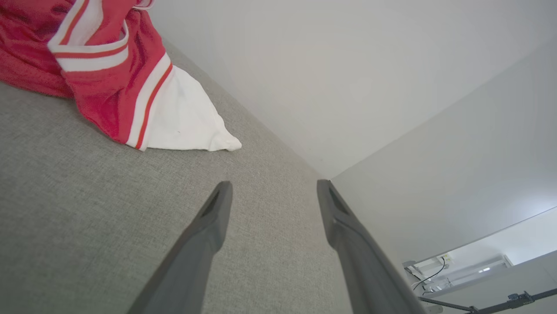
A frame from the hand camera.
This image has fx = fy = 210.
Query: Compared with the surface at [462, 138], is the surface at [265, 198] farther from the camera? Yes or no?
Result: no
Query: Compute the depth difference, the surface at [392, 184] minus the surface at [302, 274]. (Unit: centimeters)
Result: 69.7 centimetres
Query: Estimate the camera's range to the surface at [133, 220]. (Unit: centimeters)
Result: 15.5 centimetres
Query: How far does the surface at [357, 200] lie from the point of view of this shot? (Unit: centimeters)
Result: 100.6 centimetres
Query: What's the depth of the surface at [76, 18] in this frame? (Unit: centimeters)
Result: 14.8 centimetres
Query: What's the length of the vector from the surface at [133, 220] to the surface at [357, 200]? (Unit: centimeters)
Result: 99.6 centimetres
